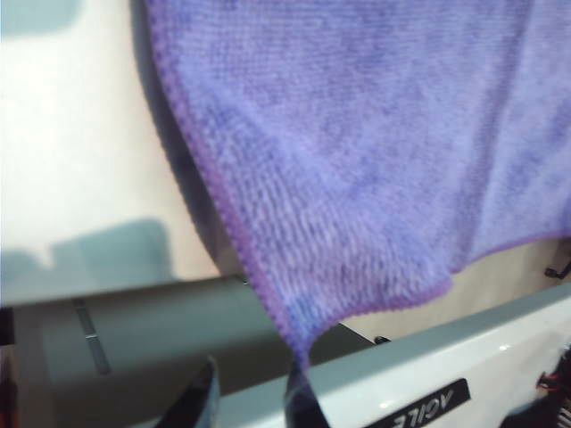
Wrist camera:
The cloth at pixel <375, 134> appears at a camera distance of 13.1 cm.
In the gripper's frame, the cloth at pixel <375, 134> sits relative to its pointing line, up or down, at 3.9 cm up.
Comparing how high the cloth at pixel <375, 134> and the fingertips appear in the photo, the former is higher.
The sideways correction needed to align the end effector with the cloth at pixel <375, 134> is 3.5 cm to the right.
